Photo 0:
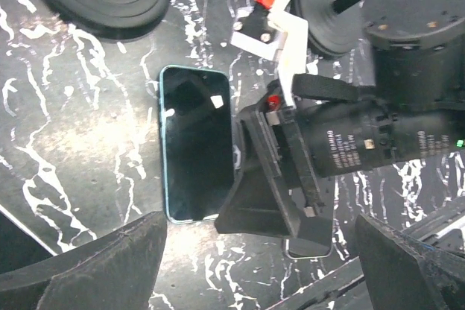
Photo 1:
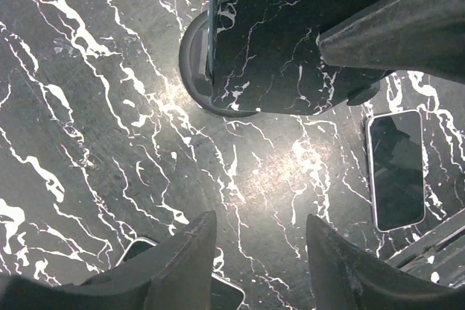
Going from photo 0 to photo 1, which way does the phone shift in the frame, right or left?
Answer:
right
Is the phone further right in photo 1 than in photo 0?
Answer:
yes
